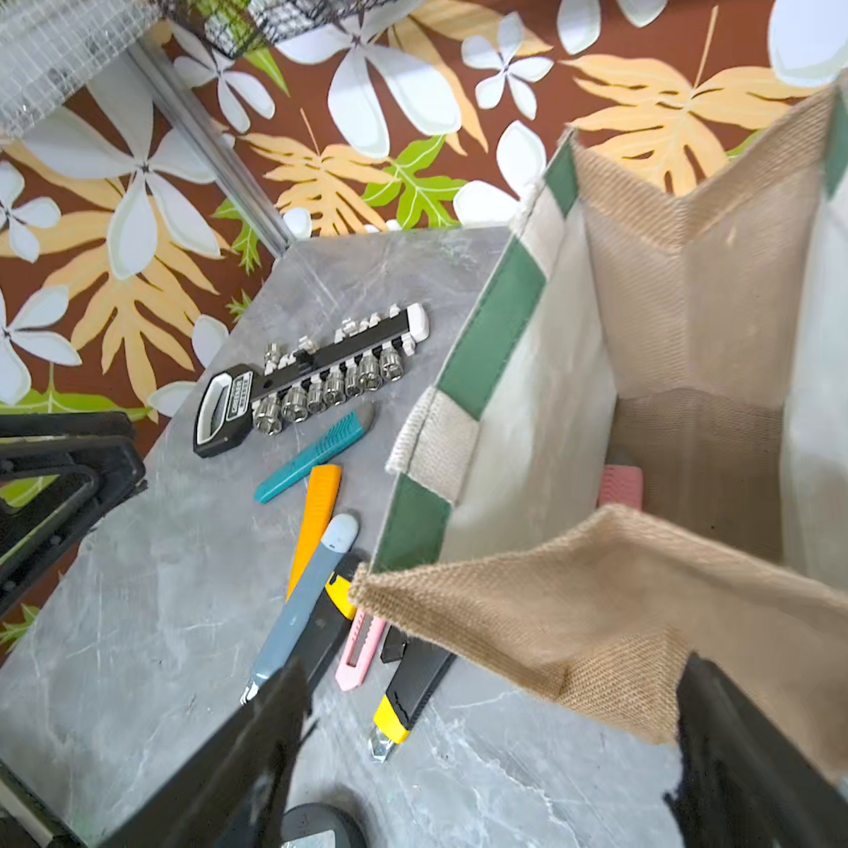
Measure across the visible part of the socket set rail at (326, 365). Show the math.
Real size ≈ 32.5 cm
Opposite edges: (195, 423), (427, 322)
Size in pixels = √((427 - 195)² + (423 - 322)²) = 253 px
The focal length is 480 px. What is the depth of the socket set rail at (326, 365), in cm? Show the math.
Depth = focal length × real size / size in pixels = 480 × 32.5 / 253 = 61.7 cm
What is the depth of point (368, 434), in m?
0.52
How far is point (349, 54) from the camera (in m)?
0.56
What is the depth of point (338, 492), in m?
0.49
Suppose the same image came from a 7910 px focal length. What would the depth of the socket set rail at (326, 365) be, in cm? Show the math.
Depth = focal length × real size / size in pixels = 7910 × 32.5 / 253 = 1016.1 cm
